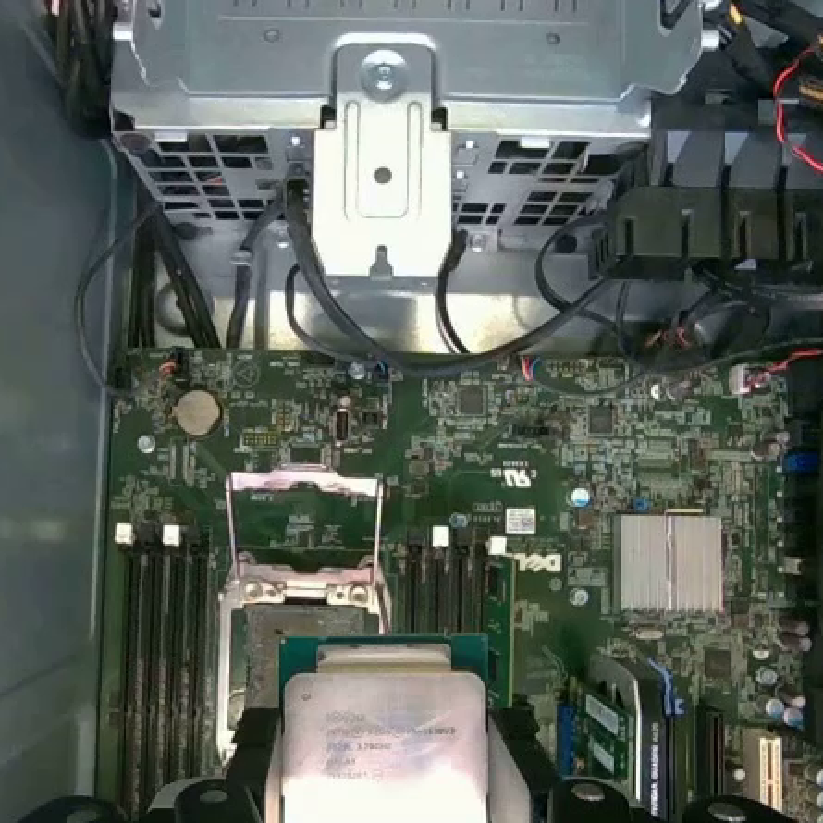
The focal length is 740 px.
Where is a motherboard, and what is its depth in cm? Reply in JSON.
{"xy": [600, 535], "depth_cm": 32.5}
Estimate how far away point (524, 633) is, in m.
0.322
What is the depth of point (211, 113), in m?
0.260
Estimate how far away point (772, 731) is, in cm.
31.4
